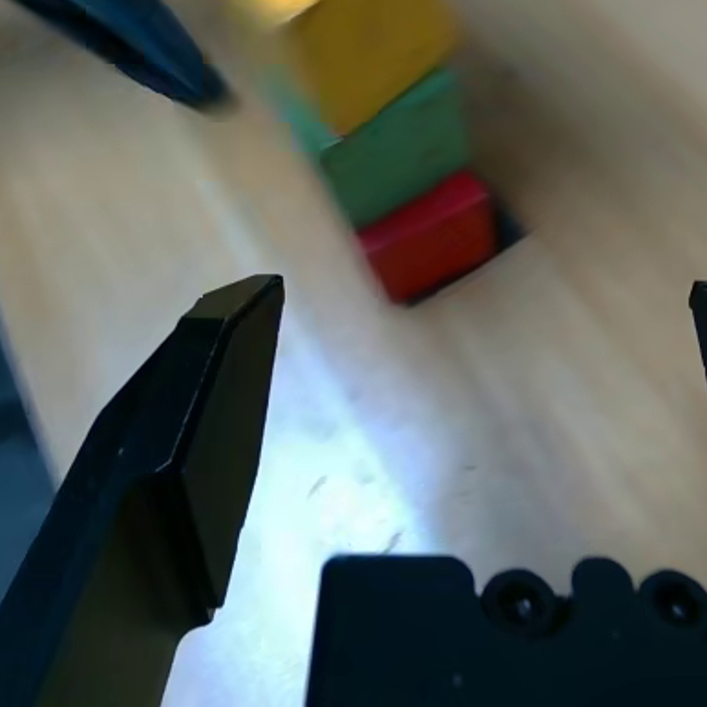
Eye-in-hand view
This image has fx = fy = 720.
In the real world, how wide is the red block @ [439, 236]? Reply in plain English.
The red block @ [439, 236]: about 1.6 inches.

Estimate how far from the lens the red block @ [439, 236] is. Reply in plain English.
I'd say 8.6 inches.

At what distance from the camera does the green block @ [410, 145] appear? Reply in plain English.
Its depth is about 7.6 inches.

